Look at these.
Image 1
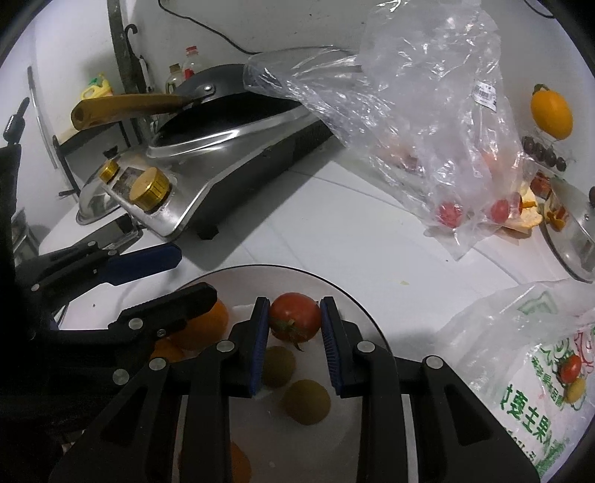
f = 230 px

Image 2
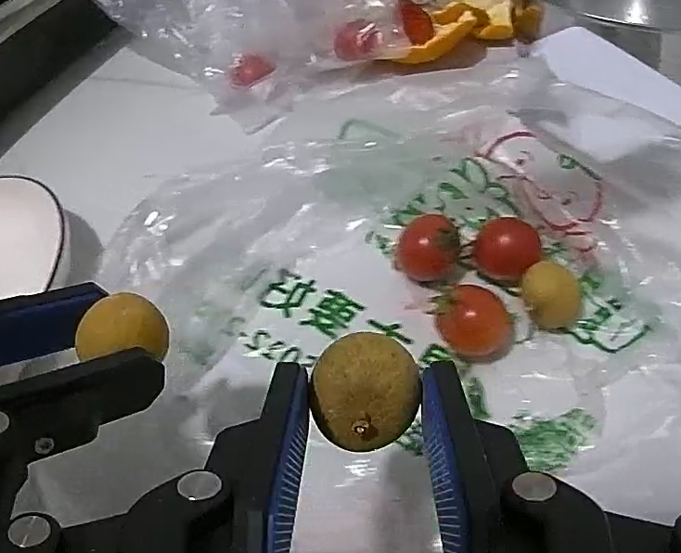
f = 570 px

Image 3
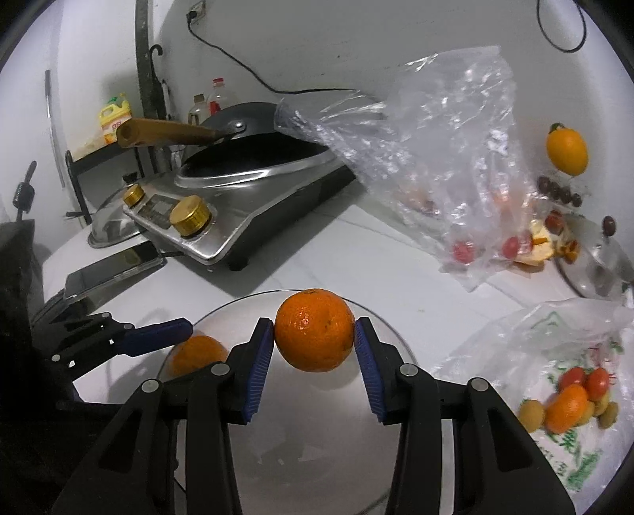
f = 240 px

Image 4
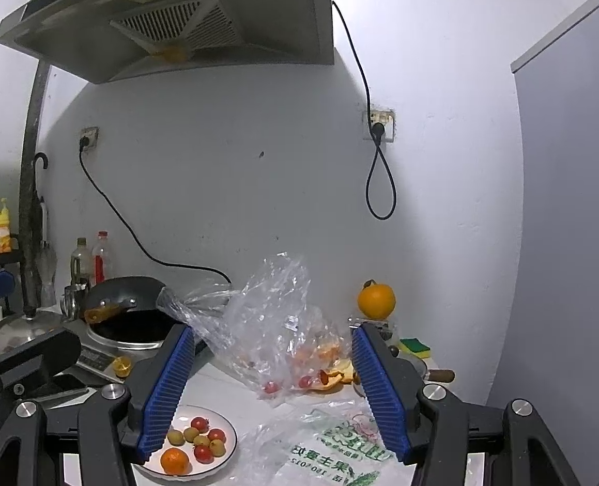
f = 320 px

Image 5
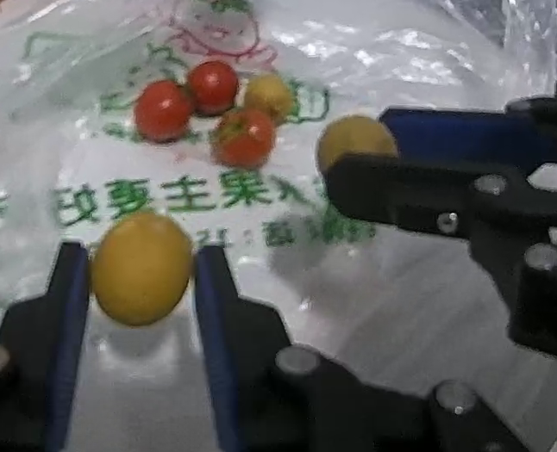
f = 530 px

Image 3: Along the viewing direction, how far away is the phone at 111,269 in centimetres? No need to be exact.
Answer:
About 25 cm
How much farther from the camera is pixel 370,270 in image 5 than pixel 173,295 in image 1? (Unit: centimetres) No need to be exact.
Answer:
12 cm
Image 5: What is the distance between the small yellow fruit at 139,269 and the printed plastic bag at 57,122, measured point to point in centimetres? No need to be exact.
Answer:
About 14 cm
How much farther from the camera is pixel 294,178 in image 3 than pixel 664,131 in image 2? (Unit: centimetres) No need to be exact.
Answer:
7 cm
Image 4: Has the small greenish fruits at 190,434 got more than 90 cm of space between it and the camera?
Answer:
No
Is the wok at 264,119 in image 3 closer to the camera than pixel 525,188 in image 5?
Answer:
No
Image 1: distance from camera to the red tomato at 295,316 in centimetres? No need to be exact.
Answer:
About 11 cm
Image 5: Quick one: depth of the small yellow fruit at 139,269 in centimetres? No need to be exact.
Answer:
About 11 cm
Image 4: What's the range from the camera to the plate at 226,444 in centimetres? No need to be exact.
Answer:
About 41 cm
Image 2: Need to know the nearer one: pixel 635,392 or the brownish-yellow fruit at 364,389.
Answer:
The brownish-yellow fruit at 364,389
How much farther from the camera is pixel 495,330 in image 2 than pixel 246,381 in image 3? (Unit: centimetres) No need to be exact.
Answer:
12 cm
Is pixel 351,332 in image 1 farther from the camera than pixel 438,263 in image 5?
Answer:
No
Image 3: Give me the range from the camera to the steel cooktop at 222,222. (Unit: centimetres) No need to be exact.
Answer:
About 21 cm
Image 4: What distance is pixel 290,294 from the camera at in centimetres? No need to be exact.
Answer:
About 65 cm
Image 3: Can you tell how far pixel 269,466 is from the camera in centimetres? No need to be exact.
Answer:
About 11 cm
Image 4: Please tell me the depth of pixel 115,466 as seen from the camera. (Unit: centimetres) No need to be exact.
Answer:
About 5 cm
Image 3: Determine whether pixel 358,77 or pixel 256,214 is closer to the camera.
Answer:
Pixel 256,214
